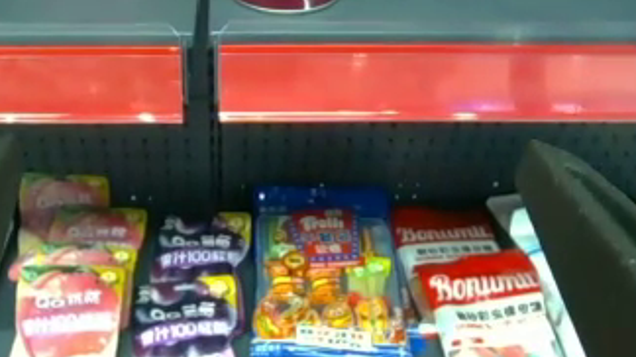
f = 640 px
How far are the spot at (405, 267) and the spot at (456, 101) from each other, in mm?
Roughly 417 millimetres in a straight line.
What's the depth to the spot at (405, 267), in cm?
73.8 centimetres, roughly.
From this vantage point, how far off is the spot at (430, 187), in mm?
About 848 millimetres from the camera.
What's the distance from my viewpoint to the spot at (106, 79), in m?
It's about 0.321 metres away.
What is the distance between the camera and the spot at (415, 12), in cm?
Around 34.9 centimetres.
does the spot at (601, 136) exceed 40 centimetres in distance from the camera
Yes.
